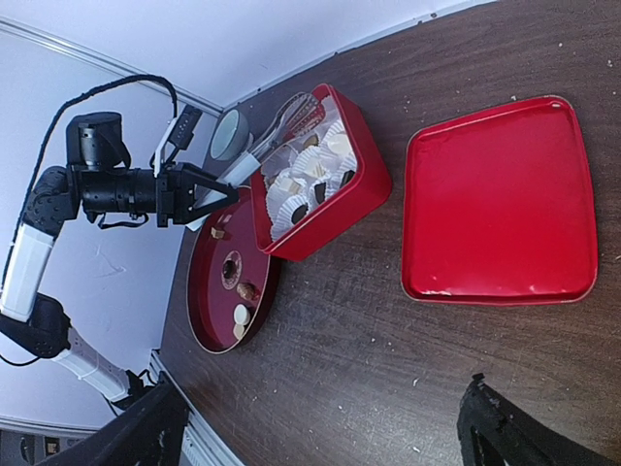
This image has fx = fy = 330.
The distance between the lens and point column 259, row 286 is 49.9 cm.
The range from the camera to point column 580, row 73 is 21.9 cm.
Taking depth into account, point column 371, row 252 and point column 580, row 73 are 29.9 cm apart.
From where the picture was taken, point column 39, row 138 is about 59.7 cm away.
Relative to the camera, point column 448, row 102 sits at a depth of 33.2 cm.
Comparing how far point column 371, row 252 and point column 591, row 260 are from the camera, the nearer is point column 591, row 260.
